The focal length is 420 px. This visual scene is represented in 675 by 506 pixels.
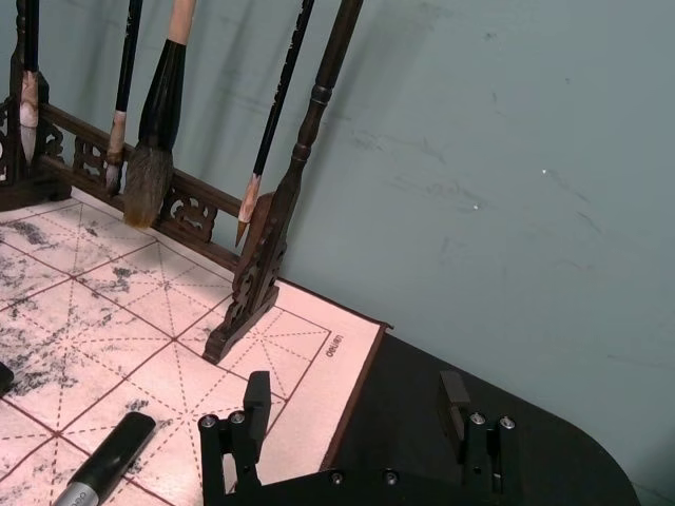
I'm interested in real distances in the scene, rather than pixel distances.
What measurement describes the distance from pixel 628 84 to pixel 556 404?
0.979 feet

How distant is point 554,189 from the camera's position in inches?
13.84

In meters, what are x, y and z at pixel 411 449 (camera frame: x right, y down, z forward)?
(0.056, 0.142, 0.299)

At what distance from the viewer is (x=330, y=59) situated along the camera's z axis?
0.838 ft

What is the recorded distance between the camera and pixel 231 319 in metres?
0.310

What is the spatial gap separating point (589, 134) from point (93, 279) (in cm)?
41.9

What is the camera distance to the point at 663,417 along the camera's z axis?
1.287 feet

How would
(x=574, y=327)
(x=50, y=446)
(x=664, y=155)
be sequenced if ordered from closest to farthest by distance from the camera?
(x=50, y=446)
(x=664, y=155)
(x=574, y=327)

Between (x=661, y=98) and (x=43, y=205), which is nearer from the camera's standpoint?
(x=661, y=98)

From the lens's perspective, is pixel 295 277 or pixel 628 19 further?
pixel 295 277

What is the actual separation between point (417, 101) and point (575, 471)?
1.094 ft

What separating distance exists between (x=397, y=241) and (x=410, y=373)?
0.124 meters

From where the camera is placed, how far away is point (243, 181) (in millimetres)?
429

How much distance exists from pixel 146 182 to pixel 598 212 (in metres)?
0.363

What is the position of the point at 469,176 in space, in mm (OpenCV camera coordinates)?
(119, -68, 367)

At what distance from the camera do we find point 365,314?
436 mm

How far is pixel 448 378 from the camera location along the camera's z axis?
156 millimetres

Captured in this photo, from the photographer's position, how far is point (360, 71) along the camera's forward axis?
36.1cm

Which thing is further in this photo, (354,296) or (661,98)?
(354,296)

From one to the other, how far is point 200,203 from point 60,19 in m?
0.287

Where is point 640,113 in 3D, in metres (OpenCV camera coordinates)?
(0.236, -0.108, 0.317)

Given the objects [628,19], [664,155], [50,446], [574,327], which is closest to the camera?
[50,446]

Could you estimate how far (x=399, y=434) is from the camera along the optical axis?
30.6 centimetres
